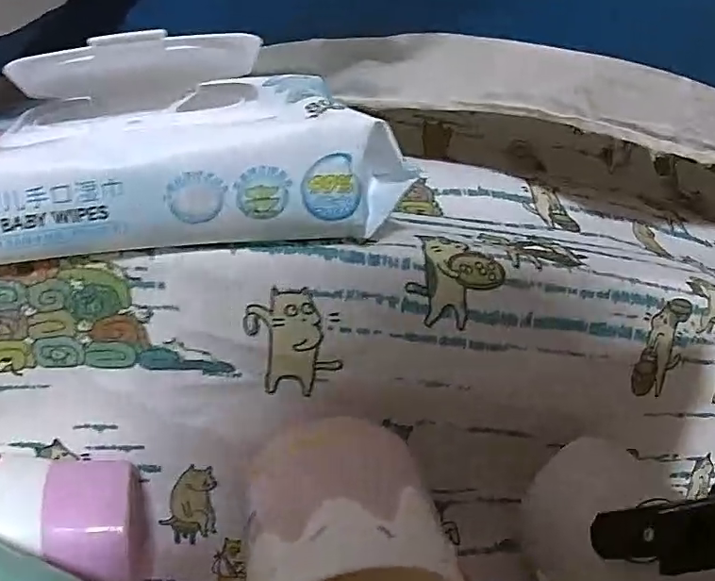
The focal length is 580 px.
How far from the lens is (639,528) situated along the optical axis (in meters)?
0.185

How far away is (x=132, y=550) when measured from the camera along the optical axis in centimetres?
20.1

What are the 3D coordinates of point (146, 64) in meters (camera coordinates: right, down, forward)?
(-0.078, -0.096, 0.213)

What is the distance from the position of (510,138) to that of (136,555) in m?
0.353

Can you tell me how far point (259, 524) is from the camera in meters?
0.197

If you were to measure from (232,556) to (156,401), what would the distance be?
0.286 ft

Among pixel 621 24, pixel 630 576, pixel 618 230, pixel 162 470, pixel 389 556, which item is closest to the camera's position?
pixel 389 556

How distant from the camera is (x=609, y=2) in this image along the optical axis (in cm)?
26.9

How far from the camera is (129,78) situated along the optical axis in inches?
8.64

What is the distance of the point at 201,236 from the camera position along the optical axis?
213 millimetres

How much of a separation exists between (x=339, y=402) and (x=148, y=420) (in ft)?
0.282

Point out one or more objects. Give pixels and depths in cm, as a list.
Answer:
- pink-and-cream mug [351,557]: 16.6 cm
- white-and-pink cup [35,510]: 18.5 cm

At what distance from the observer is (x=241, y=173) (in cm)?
20.2

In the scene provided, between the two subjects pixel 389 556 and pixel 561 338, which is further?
pixel 561 338

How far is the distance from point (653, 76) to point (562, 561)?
10.03 inches

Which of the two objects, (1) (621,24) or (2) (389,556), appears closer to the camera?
(2) (389,556)

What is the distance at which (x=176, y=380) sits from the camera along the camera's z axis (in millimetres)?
236

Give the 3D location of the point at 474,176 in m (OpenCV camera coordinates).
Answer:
(0.073, -0.071, 0.347)
